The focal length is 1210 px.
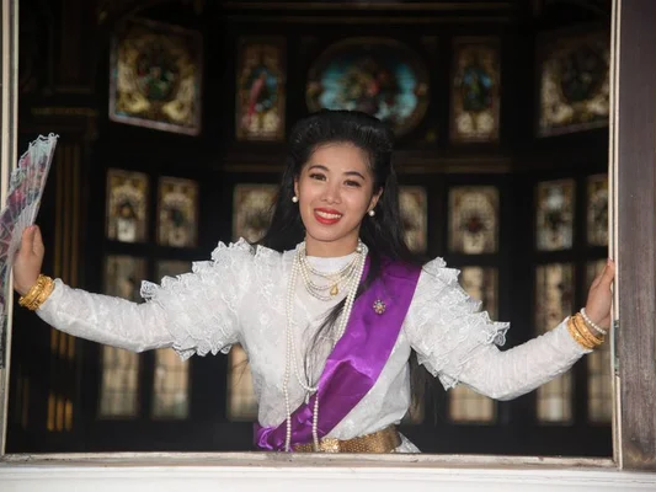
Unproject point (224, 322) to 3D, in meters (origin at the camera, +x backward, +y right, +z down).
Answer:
(-3.37, -0.29, 0.21)

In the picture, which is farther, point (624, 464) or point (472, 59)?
point (472, 59)

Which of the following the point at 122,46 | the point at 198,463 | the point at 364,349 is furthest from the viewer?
the point at 122,46

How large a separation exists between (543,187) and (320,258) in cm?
466

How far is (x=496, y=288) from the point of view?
8036 mm

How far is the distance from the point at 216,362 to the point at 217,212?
3.23 ft

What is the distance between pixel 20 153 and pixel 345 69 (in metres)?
2.54

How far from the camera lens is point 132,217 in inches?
301

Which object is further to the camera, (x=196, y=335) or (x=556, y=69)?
(x=556, y=69)

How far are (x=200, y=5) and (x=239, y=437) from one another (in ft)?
9.11

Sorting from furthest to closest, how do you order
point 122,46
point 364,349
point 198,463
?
1. point 122,46
2. point 364,349
3. point 198,463

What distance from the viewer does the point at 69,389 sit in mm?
6840

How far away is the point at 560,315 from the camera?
7.78 m

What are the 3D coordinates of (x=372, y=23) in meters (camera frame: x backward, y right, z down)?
(-7.97, 0.29, -1.46)

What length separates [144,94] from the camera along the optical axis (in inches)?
302

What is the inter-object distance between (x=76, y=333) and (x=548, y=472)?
125cm

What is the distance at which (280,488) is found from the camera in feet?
8.97

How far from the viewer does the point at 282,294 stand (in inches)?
133

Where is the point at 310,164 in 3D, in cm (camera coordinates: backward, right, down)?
(-337, -5, -23)

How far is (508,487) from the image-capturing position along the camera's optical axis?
2.71 m

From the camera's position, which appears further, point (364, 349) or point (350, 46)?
point (350, 46)

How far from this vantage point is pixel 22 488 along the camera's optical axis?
8.90ft

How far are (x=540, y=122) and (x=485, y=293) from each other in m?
1.18
